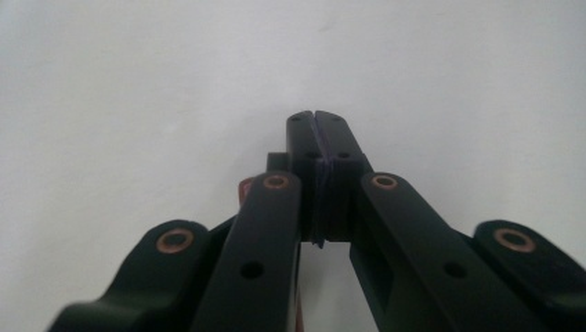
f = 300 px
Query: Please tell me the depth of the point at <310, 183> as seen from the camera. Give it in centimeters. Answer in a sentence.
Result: Its depth is about 8.4 centimetres.
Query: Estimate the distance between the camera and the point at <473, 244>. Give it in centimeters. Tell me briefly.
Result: 6.3 centimetres, roughly.
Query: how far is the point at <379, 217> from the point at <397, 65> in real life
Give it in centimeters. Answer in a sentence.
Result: My estimate is 7.9 centimetres.
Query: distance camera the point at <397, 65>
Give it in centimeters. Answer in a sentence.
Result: The camera is 12.2 centimetres from the point at <397, 65>.
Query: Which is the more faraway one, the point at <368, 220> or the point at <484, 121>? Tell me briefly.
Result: the point at <484, 121>
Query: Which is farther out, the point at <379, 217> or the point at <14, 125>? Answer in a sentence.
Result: The point at <14, 125> lies farther out.
